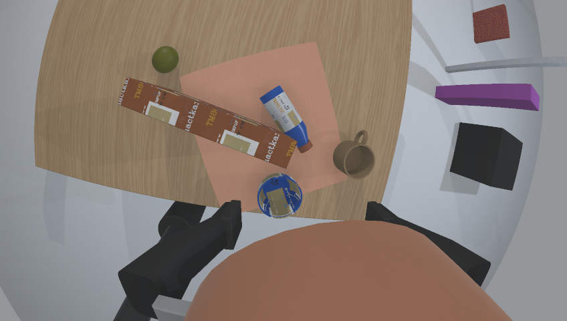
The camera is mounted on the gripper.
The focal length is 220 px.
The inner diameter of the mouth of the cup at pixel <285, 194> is 8cm.
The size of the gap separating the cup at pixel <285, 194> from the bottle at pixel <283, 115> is 5cm.
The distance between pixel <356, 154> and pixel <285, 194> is 19cm.
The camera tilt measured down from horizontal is 75 degrees.
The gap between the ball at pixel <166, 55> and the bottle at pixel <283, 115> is 18cm.
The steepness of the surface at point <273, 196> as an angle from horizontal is 2 degrees.
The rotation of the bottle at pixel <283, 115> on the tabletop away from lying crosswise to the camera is 57 degrees.
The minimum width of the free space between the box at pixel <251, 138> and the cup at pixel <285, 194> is 5cm.
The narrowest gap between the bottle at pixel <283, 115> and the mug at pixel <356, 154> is 6cm.
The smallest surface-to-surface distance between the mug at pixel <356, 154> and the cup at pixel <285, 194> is 10cm.
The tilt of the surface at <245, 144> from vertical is 90 degrees.
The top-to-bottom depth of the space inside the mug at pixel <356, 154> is 5cm.
